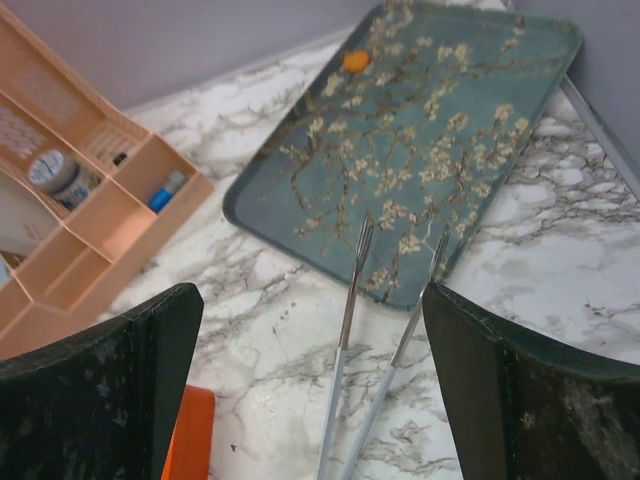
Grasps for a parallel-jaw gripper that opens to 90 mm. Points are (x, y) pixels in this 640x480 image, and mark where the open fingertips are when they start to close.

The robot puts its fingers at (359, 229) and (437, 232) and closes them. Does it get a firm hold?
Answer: No

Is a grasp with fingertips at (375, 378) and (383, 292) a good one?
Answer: No

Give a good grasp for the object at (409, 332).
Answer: [[339, 319], [427, 329]]

